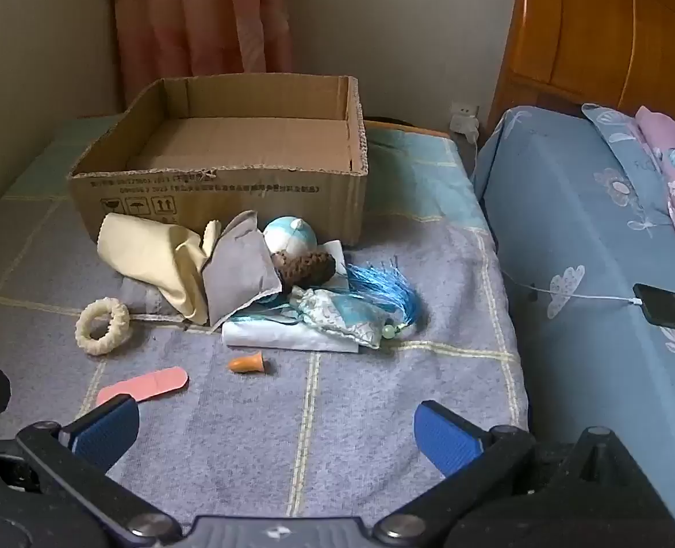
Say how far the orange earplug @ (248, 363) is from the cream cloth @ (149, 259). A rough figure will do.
About 11 centimetres.
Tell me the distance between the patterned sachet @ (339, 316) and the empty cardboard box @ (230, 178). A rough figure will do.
About 14 centimetres.
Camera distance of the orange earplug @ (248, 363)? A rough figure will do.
About 28 centimetres.
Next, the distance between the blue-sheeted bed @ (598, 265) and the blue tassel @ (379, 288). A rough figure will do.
About 52 centimetres.
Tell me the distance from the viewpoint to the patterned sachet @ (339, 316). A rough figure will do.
About 29 centimetres.
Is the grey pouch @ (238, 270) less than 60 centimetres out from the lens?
Yes.
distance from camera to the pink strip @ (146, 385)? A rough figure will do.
About 27 centimetres.
